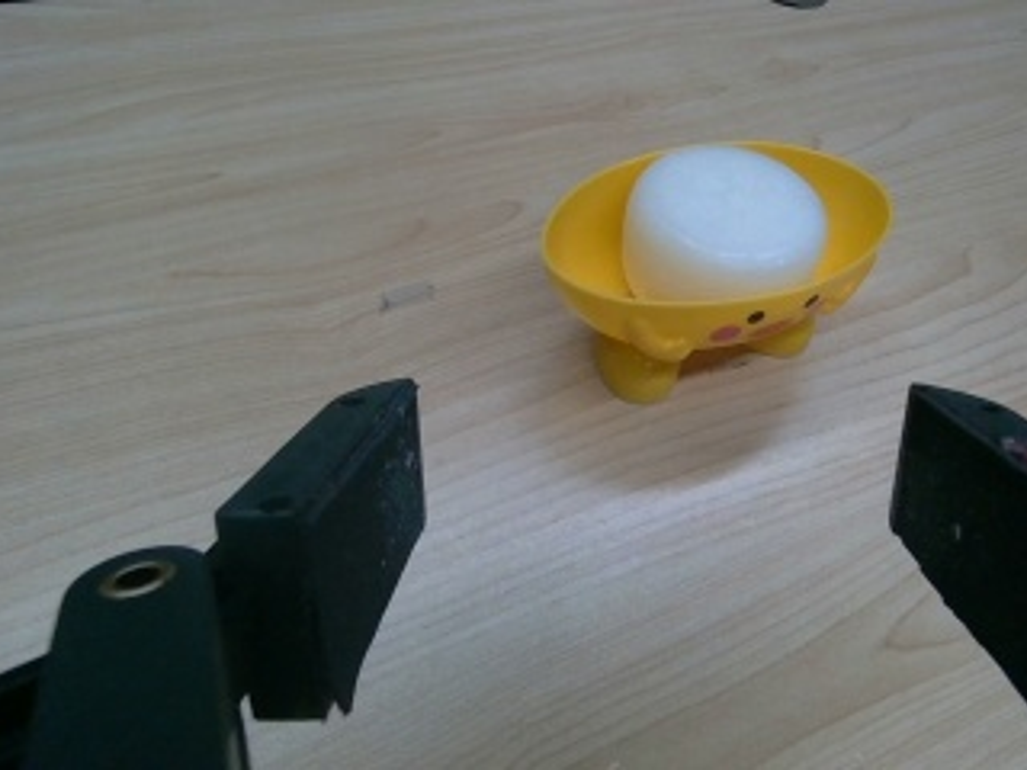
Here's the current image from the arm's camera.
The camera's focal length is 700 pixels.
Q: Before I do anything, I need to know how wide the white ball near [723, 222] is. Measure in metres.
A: 0.063 m
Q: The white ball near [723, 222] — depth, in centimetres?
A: 21.3 cm
